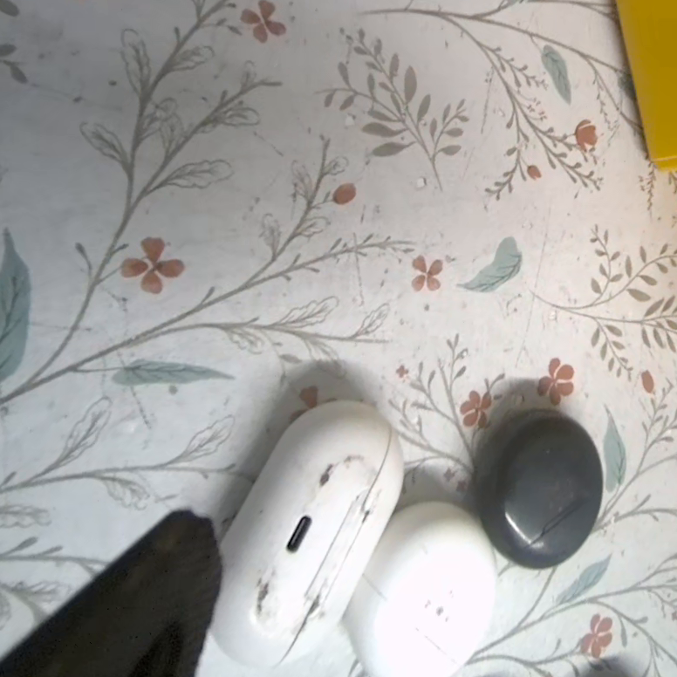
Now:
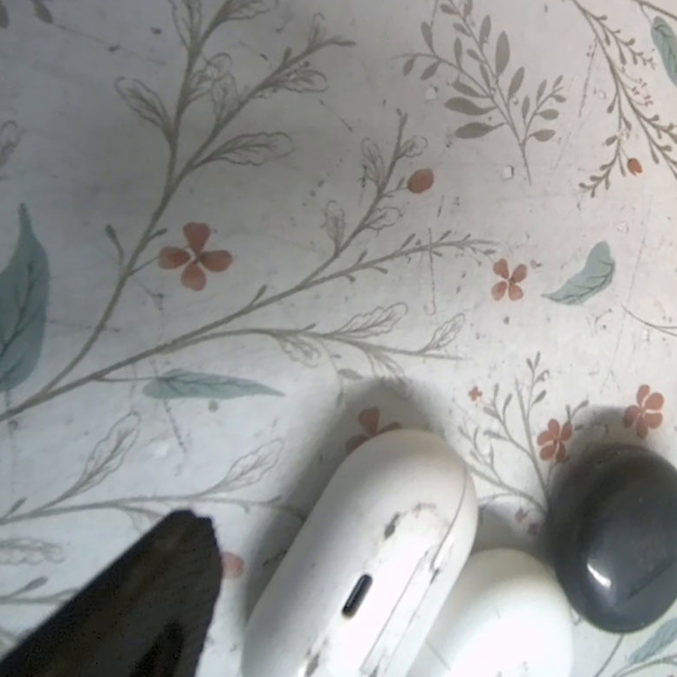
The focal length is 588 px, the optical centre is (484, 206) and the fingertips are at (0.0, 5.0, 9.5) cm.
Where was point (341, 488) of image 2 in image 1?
[284, 449]
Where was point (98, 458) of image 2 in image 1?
[76, 436]
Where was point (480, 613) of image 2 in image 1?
[410, 551]
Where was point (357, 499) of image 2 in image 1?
[296, 456]
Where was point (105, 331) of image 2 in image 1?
[78, 330]
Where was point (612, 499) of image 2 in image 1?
[523, 452]
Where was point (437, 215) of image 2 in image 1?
[360, 221]
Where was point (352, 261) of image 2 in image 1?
[287, 263]
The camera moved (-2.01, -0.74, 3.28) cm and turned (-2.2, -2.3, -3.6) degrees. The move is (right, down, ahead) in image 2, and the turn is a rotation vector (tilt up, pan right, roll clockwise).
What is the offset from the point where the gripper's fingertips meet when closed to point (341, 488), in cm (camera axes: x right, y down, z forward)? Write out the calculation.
Same point in image 1: (284, 449)
Lens distortion: small
With the camera's turn undone = (284, 449) rotated by (2.2, 2.3, 3.6) degrees = (299, 408)
Shift in y = 408 - 488 = -80 px
Pixels from centre = 408 - 206 = 202 px
Depth = (focal length * move down - pixels from centre * move ahead) / shift = (588 * (-0.74) - 202 * 3.28) / (-80) = (-435.12 - 662.56) / (-80) = -1097.68 / (-80) = 13.7 cm
Right of the camera ~ -3.4 cm
Down from the camera ~ 6.2 cm
From the fingertips = (right, down, depth) - fingertips = (-3.4, 6.2, 13.7) - (0.0, 5.0, 9.5) = (-3.4, 1.2, 4.2) cm
Between the fingers? no
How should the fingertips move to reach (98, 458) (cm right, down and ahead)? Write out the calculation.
Same point in image 1: (76, 436)
Lens distortion: small
With the camera's turn undone = (76, 436) rotated by (2.2, 2.3, 3.6) degrees = (103, 381)
Shift in y = 381 - 458 = -77 px
Pixels from centre = 381 - 206 = 175 px
Depth = (focal length * move down - pixels from centre * move ahead) / shift = (588 * (-0.74) - 175 * 3.28) / (-77) = (-435.12 - 574) / (-77) = -1009.12 / (-77) = 13.1 cm
Right of the camera ~ -8.6 cm
Down from the camera ~ 5.3 cm
From the fingertips = (right, down, depth) - fingertips = (-8.6, 5.3, 13.1) - (0.0, 5.0, 9.5) = (-8.6, 0.3, 3.6) cm
Between the fingers? no
